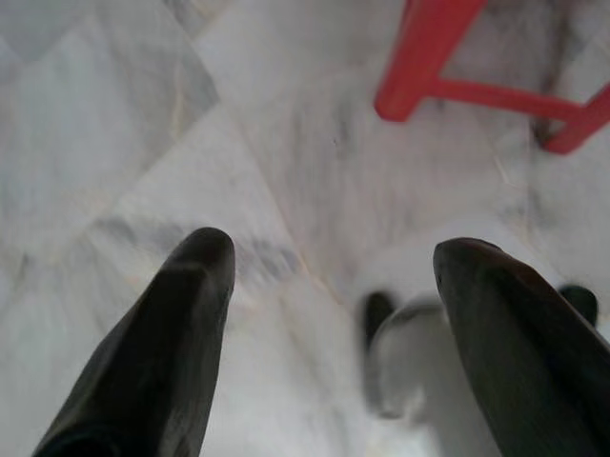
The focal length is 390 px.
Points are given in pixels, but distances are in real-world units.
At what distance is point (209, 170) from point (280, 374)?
0.370m

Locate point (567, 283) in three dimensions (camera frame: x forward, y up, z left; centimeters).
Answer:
(60.1, -8.9, -41.0)

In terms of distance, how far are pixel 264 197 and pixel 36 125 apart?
1.623 feet

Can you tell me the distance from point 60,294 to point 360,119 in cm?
62.4

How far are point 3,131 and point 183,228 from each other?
1.461 ft

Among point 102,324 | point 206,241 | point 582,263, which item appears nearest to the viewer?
point 206,241

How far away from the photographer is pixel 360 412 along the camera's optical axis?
2.030ft

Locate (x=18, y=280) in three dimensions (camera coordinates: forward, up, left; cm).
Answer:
(71.2, -10.0, 53.6)

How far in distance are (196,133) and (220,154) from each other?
0.197 ft

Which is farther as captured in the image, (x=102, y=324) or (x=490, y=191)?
(x=102, y=324)

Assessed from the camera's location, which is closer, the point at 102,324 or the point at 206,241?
the point at 206,241

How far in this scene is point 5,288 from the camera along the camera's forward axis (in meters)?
0.714

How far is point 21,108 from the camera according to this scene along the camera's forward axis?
776mm

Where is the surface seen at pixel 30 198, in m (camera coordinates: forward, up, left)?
(0.727, 0.053, 0.525)

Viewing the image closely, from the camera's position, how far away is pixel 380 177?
2.111 ft

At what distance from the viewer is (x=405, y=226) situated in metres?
0.633

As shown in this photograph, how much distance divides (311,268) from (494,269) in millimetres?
572

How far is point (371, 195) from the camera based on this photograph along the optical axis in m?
0.643

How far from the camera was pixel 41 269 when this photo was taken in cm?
70.8

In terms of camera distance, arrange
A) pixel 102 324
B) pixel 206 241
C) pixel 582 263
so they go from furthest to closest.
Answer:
pixel 102 324 → pixel 582 263 → pixel 206 241

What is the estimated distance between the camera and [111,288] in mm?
687

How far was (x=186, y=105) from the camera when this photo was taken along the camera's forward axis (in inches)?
27.39
